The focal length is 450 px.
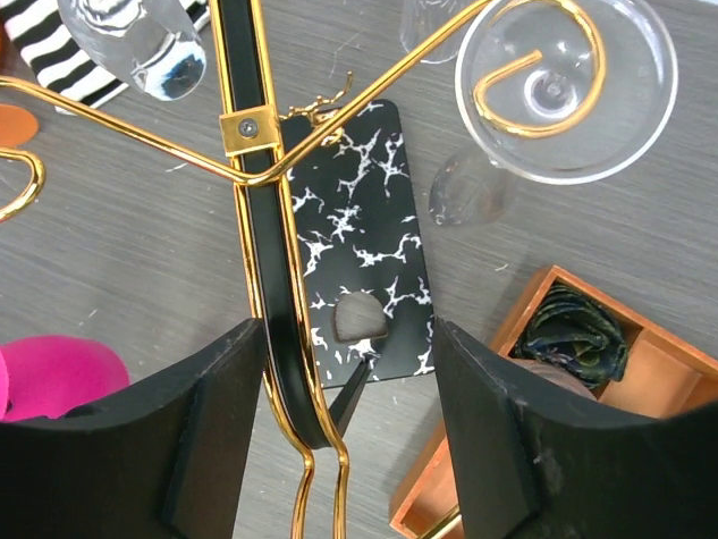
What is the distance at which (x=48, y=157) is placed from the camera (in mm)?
471

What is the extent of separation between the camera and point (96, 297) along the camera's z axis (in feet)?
1.494

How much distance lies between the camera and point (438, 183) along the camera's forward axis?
435 mm

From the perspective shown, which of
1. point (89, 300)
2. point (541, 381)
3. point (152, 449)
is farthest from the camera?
point (89, 300)

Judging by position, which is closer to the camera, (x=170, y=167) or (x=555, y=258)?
(x=555, y=258)

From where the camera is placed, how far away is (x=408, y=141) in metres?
0.439

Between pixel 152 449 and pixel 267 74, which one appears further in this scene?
pixel 267 74

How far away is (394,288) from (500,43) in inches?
10.92

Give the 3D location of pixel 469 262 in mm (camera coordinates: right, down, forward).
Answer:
(105, -6, 428)

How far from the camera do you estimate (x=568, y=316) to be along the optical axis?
0.368 m

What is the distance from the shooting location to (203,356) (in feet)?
0.343

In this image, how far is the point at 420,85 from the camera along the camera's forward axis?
443 millimetres

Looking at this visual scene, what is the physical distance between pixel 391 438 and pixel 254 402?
0.324 meters

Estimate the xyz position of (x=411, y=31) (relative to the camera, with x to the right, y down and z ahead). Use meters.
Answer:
(0.053, -0.240, 0.448)

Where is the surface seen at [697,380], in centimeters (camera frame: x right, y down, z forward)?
(30.4, 10.0, 39.8)

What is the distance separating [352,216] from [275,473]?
26.0 cm

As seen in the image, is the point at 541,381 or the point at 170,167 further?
the point at 170,167

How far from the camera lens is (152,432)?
0.215 ft

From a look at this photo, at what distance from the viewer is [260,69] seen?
0.162 metres

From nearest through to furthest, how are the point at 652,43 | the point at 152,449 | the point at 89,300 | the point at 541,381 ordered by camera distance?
1. the point at 152,449
2. the point at 541,381
3. the point at 652,43
4. the point at 89,300

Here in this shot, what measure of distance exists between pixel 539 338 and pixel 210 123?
37.7 cm

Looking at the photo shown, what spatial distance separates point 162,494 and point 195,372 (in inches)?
1.12

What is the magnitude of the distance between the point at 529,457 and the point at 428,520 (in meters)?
0.399
